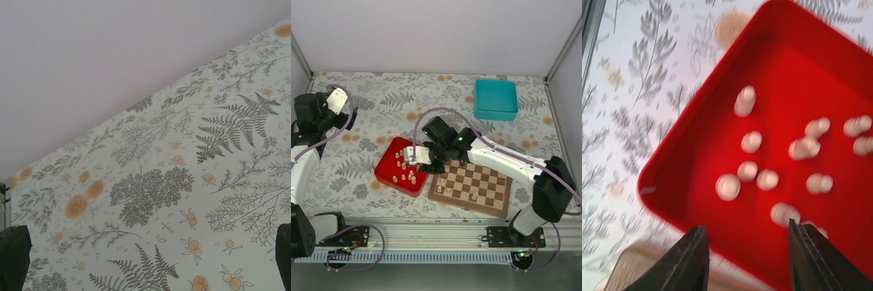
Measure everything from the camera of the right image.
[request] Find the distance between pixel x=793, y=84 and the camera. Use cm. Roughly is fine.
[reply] about 24 cm
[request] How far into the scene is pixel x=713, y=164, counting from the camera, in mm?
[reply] about 226 mm
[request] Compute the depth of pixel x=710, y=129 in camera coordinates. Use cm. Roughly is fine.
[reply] about 23 cm
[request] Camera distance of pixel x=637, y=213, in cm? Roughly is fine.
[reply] about 22 cm
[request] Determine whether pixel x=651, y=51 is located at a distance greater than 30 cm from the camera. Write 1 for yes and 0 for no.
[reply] 0
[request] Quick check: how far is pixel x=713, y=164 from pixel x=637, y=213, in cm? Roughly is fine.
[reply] about 8 cm
